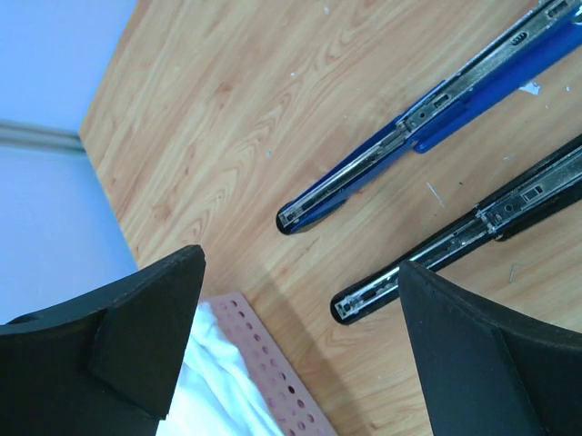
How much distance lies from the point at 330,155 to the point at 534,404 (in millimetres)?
284

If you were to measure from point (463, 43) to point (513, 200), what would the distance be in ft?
0.415

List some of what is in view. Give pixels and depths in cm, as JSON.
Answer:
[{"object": "white cloth", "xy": [218, 387], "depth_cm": 28.1}]

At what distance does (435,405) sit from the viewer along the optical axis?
4.36 inches

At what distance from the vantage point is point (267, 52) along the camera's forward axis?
0.373 meters

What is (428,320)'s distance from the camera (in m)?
0.116

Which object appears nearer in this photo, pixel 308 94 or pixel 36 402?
pixel 36 402

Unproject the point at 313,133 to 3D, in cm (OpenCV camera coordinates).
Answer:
(1.6, -8.5, 34.3)

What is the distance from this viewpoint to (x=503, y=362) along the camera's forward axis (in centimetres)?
7.3

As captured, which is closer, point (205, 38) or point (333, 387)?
point (333, 387)

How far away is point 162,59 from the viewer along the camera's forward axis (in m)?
0.480

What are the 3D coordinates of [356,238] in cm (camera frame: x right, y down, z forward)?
(5.4, 1.5, 31.8)

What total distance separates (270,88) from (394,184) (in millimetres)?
171

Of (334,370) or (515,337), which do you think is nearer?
(515,337)

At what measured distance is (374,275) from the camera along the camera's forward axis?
287mm

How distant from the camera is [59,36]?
0.496 m

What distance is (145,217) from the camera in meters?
0.514

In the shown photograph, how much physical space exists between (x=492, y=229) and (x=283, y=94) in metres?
0.236
